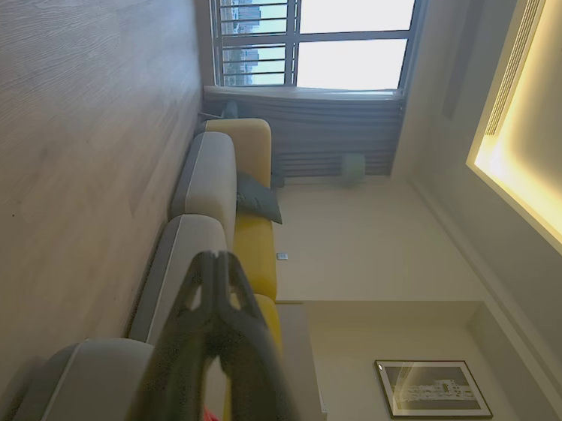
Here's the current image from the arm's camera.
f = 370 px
What's the distance to the spot at (380, 71) from the camera position? approximately 4.61 metres
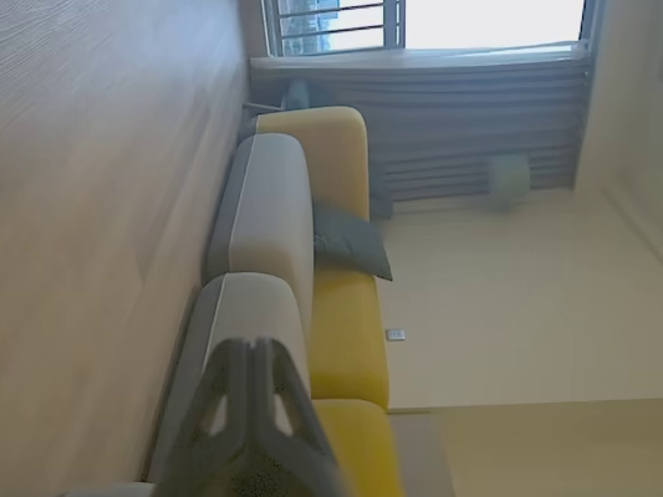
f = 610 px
What's the distance to the spot at (510, 101) from the camera position? approximately 4.27 metres
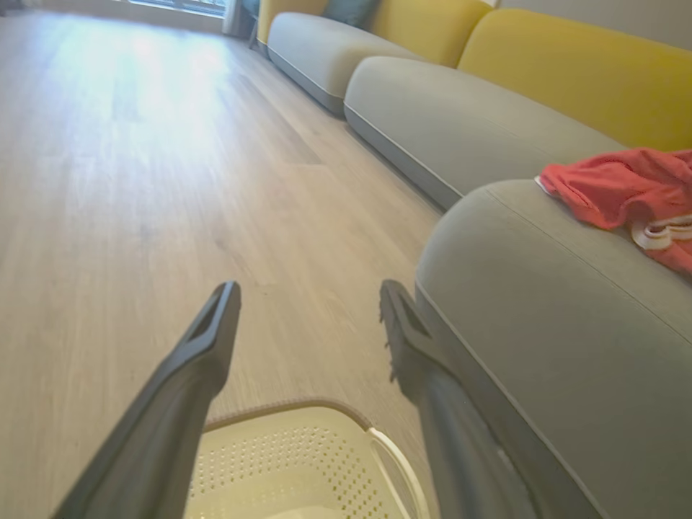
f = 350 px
What's the distance to the spot at (112, 161) from the camera position? approximately 0.99 metres
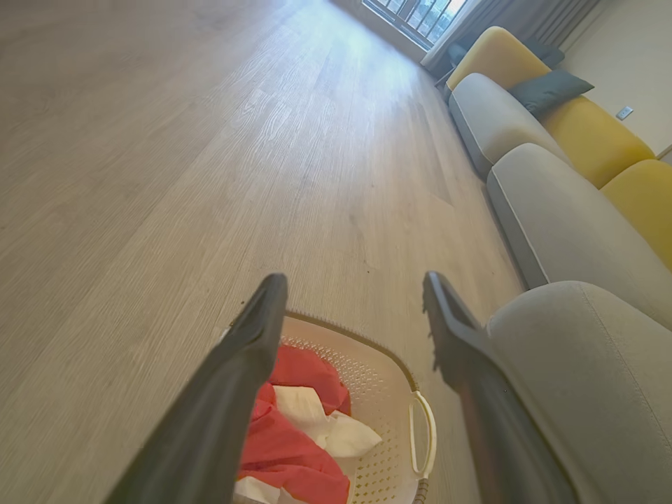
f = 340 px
What's the distance to the spot at (537, 322) from the camera position? approximately 0.66 metres
